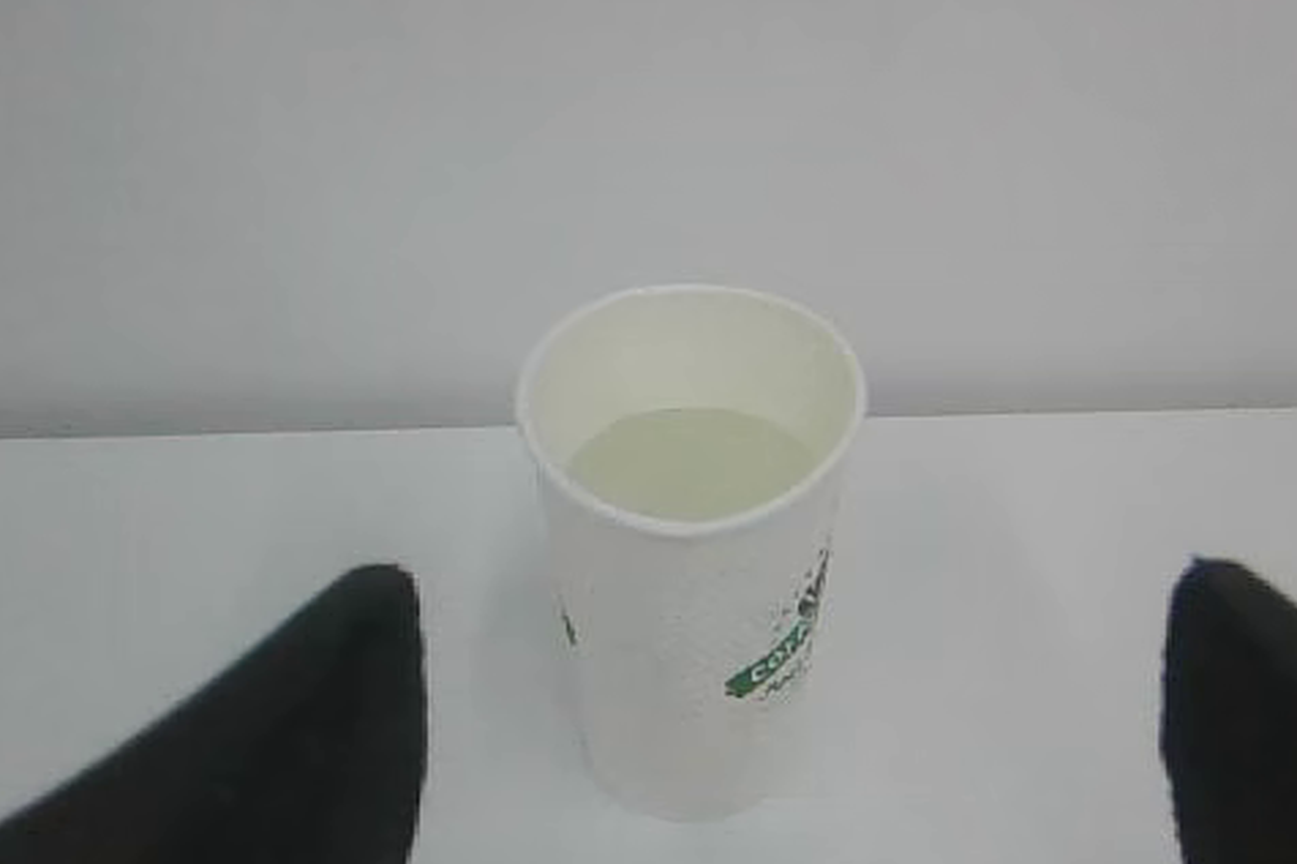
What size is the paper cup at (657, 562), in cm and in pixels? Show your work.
True size ≈ 13.2 cm
Edge pixels: (612, 792), (713, 287)
Size in the image = √((713 − 612)² + (792 − 287)²) = 515 px
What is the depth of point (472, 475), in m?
0.46
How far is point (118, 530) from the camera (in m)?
0.43
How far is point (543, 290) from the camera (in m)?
0.47
